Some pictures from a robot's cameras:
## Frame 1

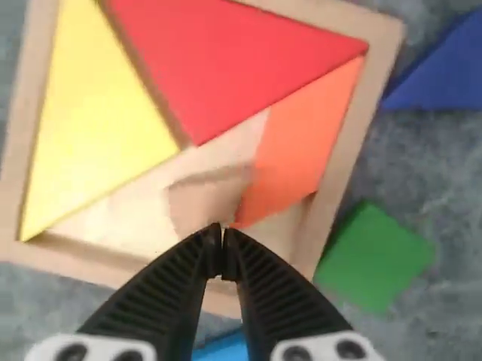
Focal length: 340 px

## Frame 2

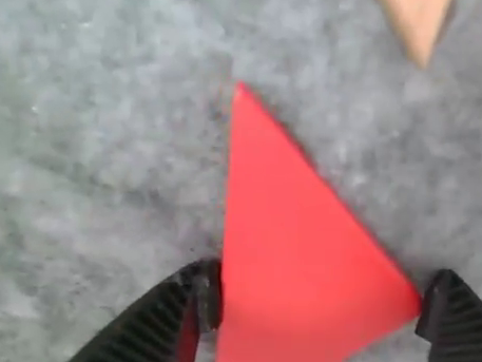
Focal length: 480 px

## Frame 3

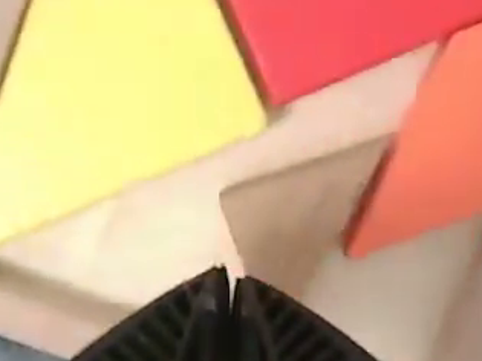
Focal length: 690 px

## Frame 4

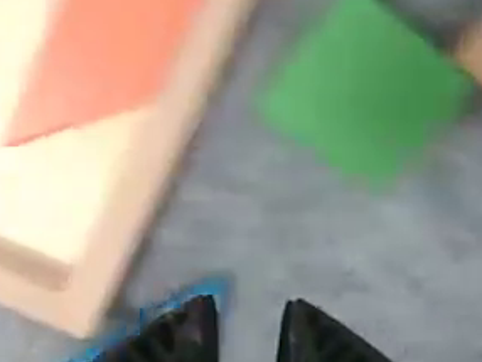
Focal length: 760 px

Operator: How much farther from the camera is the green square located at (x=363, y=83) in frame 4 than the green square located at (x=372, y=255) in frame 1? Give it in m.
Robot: 0.031
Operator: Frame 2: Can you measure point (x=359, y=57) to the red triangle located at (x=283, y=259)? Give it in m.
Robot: 0.054
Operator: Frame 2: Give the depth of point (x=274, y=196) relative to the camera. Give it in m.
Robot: 0.117
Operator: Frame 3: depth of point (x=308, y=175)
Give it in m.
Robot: 0.142
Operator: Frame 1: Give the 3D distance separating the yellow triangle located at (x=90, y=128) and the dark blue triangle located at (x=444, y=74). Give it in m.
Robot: 0.127
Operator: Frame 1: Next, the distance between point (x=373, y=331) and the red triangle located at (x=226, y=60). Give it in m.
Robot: 0.130
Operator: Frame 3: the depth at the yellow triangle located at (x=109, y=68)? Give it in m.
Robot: 0.135
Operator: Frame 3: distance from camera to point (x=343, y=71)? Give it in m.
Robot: 0.134
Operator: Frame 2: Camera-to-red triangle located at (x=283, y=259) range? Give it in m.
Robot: 0.124
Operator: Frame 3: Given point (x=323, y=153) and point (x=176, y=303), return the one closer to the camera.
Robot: point (x=176, y=303)
